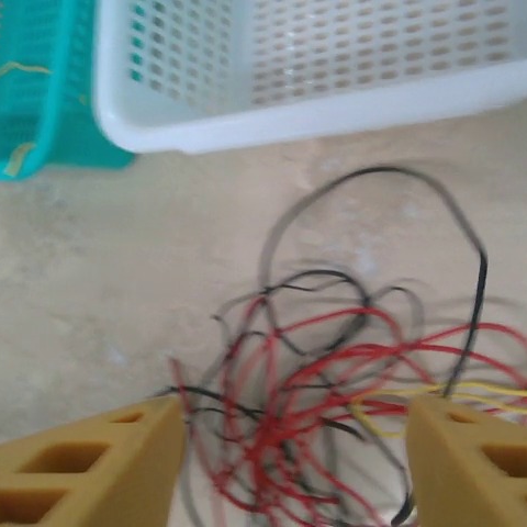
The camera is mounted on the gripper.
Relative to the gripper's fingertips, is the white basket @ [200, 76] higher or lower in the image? Higher.
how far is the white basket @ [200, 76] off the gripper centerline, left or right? Left 6.7 cm.
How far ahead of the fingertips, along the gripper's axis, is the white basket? About 25.2 cm.
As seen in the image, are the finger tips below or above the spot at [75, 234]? Below.
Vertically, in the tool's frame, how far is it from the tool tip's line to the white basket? Up 5.3 cm.
